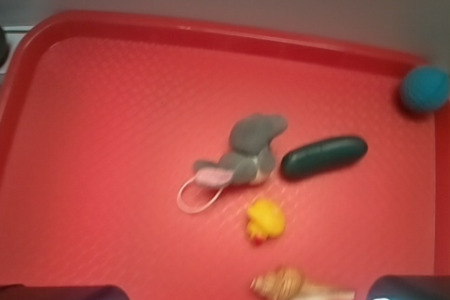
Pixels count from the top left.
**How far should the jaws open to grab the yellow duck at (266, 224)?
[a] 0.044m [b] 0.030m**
[b]

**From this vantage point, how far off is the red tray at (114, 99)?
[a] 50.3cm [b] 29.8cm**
[b]

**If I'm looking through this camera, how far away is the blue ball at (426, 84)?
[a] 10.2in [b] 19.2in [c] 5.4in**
[a]

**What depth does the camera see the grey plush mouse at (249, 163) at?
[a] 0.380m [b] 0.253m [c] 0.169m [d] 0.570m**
[b]

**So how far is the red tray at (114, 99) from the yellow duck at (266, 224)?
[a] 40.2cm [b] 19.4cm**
[b]

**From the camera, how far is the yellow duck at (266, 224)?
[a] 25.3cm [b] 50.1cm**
[a]

